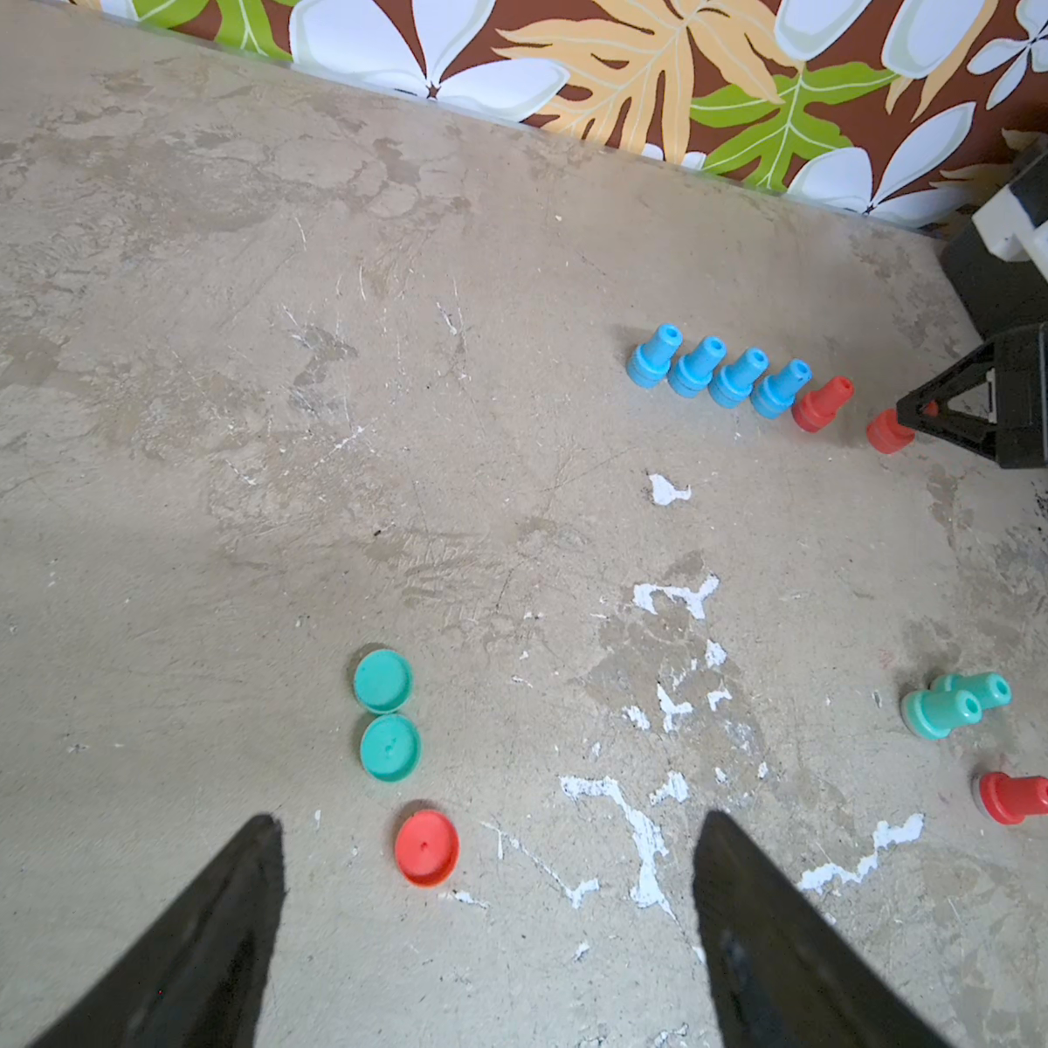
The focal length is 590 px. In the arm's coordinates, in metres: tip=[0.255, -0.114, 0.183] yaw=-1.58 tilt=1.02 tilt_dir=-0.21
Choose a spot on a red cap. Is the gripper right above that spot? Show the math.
Red cap: pixel (427, 845)
Where the gripper would land: (364, 865)
Gap right in the image ≈ 0.025 m
Gap up in the image ≈ 0.006 m
Image right, in the arm's axes = (cos(yaw), sin(yaw)) = (cos(-1.58), sin(-1.58)) = (-0.009, -1.000)
Image up, in the arm's axes = (-sin(yaw), cos(yaw)) = (1.000, -0.009)
Move = gap right × image right + gap up × image up = 0.025 × (-0.009, -1.000) + 0.006 × (1.000, -0.009) = (0.006, -0.025) m
New position = tip + move = (0.255, -0.114) + (0.006, -0.025) = (0.261, -0.139) m
Distance to move = √(0.006² + (-0.025)²) = 0.026 m
Lined up (within 0.02 m)? 0.026 ≥ 0.02, so no
